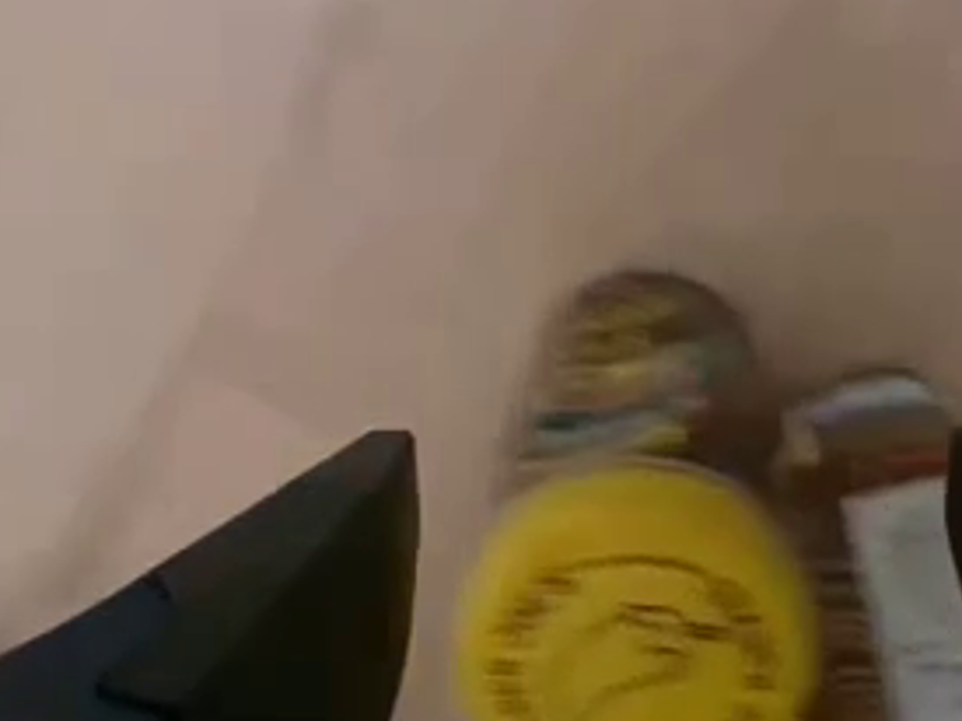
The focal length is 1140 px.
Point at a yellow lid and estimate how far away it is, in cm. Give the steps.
Position in the image: (638, 666)
Endpoints: (460, 630), (813, 630)
Span in pixels = 813 - 460 = 353 px
Real span ≈ 4.6 cm
Distance from the camera = focal length * real span / span in pixels = 1140 * 4.6 / 353 = 14.9 cm
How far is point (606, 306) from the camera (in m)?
0.23
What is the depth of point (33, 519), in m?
0.27
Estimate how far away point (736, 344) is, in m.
0.23
